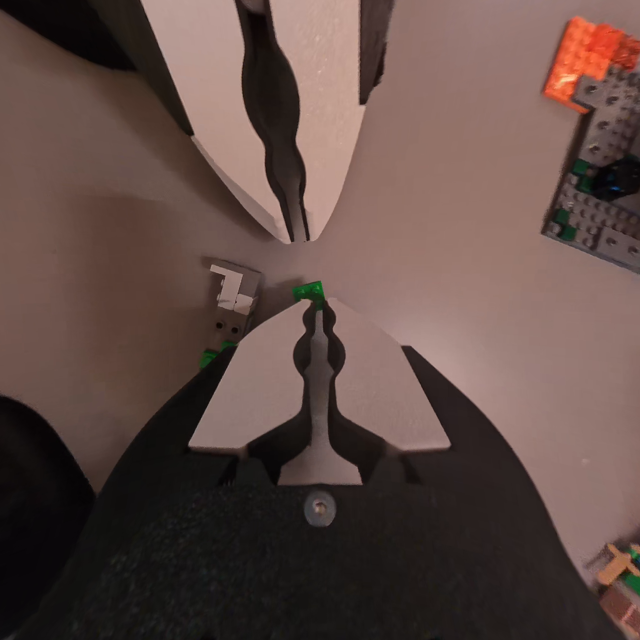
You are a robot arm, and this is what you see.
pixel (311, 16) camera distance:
8 cm.
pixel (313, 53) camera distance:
8 cm.
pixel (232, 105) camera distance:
9 cm.
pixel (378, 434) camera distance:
7 cm.
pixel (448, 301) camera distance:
17 cm.
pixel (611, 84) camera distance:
17 cm.
